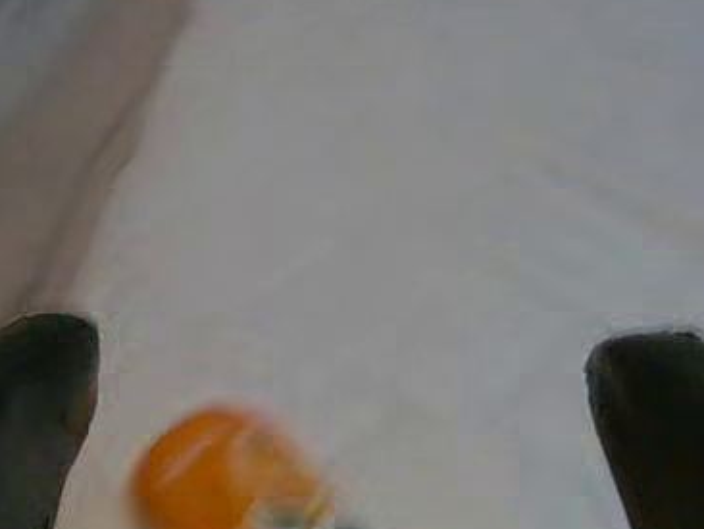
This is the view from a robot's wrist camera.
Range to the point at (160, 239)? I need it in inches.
18.1 in
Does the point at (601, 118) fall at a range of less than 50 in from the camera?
yes
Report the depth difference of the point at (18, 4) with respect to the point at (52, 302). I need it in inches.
3.5 in
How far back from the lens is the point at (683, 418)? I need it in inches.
3.3 in
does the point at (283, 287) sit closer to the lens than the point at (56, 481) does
no
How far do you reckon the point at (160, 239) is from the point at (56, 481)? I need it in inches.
15.0 in
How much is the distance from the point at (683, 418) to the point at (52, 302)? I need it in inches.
15.2 in
